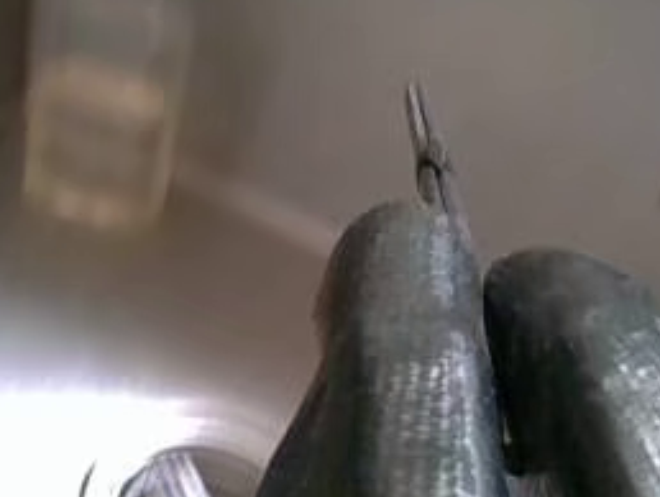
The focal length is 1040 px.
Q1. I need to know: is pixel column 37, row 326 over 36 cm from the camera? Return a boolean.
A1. true

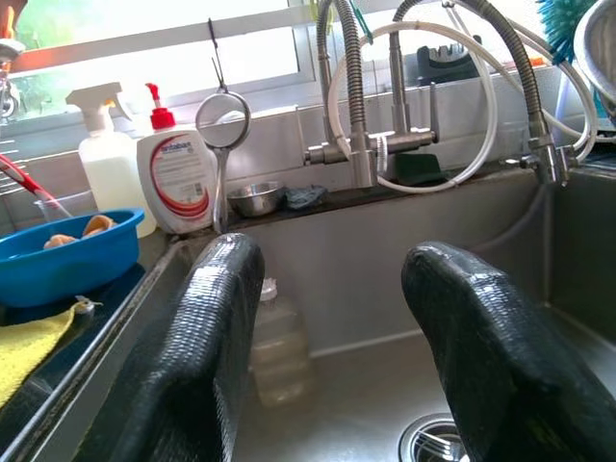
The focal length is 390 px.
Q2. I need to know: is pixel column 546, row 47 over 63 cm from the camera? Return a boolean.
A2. false

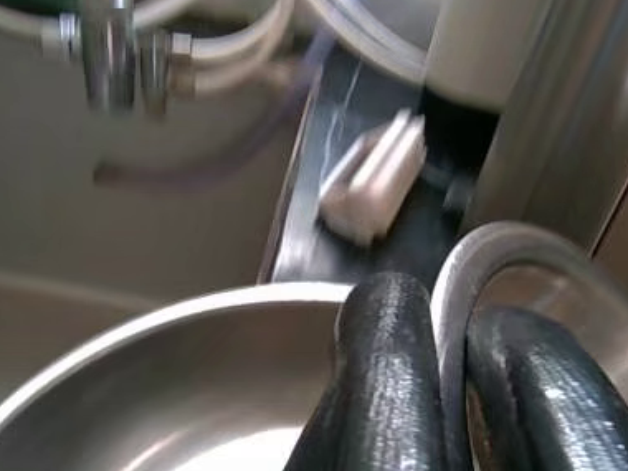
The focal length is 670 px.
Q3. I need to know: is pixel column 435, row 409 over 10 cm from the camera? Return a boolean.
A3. false

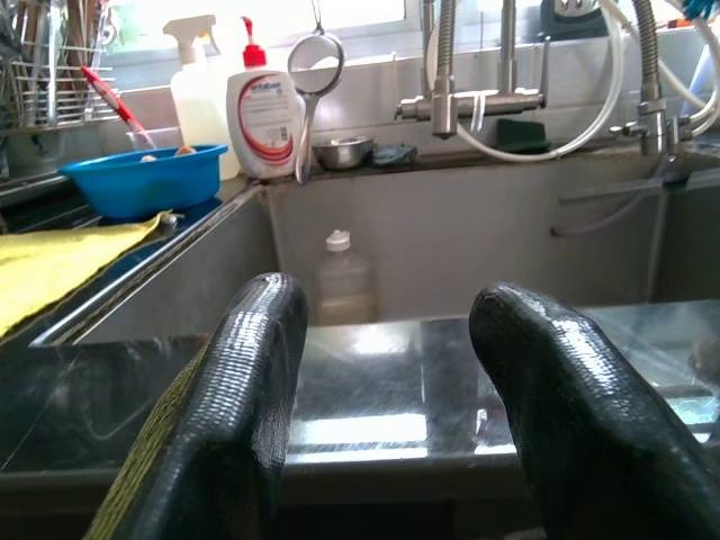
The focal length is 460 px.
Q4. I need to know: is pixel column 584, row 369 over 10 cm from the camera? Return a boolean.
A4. false

